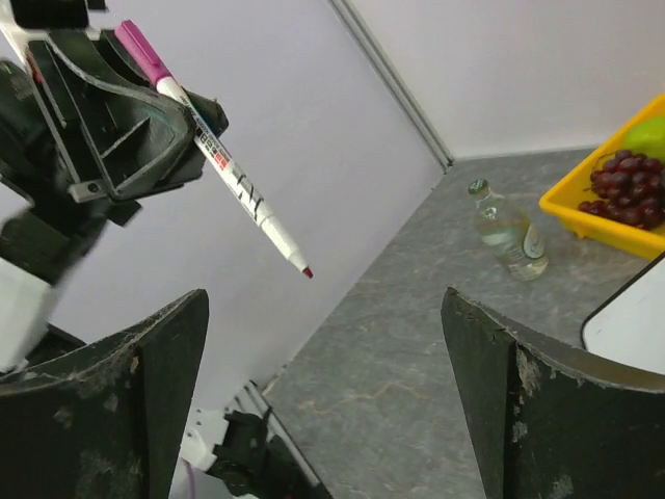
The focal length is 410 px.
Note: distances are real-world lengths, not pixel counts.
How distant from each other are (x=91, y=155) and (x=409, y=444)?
48.8 centimetres

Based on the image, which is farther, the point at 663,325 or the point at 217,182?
the point at 217,182

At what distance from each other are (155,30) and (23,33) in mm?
575

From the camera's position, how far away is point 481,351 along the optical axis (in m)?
0.114

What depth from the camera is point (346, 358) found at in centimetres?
73.5

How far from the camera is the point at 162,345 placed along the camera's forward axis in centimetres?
10.6

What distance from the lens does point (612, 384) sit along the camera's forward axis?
0.234ft

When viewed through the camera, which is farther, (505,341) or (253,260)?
(253,260)

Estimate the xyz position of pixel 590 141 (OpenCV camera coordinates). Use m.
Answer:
(0.463, -0.193, 0.716)

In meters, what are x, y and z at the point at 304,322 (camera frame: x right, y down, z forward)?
(-0.059, 0.167, 0.936)

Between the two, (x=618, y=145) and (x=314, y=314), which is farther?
(x=314, y=314)

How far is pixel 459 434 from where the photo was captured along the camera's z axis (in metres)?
0.493

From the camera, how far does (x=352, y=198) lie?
0.952 meters

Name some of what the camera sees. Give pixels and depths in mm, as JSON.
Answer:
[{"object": "marker", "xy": [223, 156], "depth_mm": 188}]

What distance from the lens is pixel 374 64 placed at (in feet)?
3.036

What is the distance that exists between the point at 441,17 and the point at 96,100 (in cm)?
70.8

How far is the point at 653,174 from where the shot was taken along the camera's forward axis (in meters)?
0.506

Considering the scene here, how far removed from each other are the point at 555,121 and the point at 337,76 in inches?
17.85
